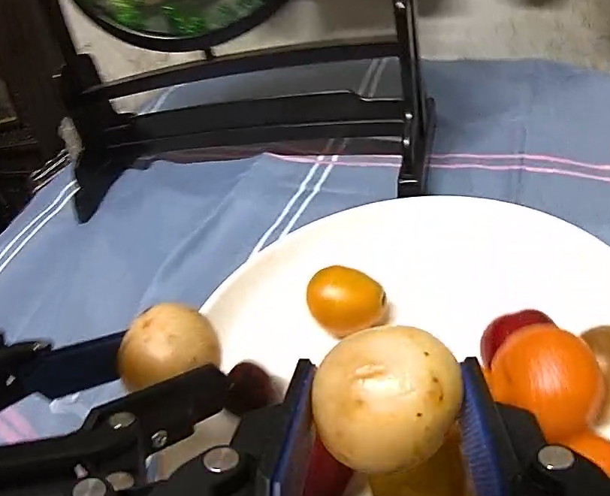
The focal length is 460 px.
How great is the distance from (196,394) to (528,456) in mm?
100

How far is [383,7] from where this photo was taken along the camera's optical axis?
0.882 meters

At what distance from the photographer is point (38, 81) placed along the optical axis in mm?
1246

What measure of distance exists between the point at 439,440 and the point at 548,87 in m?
0.405

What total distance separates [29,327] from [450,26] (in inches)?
36.07

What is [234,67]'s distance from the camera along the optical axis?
36.1cm

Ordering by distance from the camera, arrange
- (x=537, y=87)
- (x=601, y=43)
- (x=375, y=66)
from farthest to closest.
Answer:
(x=601, y=43) > (x=375, y=66) > (x=537, y=87)

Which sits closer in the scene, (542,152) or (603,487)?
(603,487)

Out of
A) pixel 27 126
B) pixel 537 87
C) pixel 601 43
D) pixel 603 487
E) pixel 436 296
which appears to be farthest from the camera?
pixel 27 126

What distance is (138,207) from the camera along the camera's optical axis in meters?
0.415

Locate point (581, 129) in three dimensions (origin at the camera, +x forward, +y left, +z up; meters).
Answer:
(0.320, -0.222, 0.100)

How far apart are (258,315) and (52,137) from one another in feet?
4.565

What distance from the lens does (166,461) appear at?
0.185 m

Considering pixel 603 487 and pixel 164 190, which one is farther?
pixel 164 190

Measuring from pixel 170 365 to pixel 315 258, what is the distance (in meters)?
0.144

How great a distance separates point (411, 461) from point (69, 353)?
0.124m

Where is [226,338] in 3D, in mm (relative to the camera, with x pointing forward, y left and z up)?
(249, 44, -49)

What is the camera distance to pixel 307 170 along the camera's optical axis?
395 millimetres

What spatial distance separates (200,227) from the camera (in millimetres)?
356

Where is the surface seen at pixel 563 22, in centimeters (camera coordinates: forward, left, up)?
(73.6, -49.6, 46.2)

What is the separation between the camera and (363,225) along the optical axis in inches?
10.91

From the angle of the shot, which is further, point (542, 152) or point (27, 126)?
point (27, 126)

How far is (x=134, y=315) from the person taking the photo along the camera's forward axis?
12.02 inches
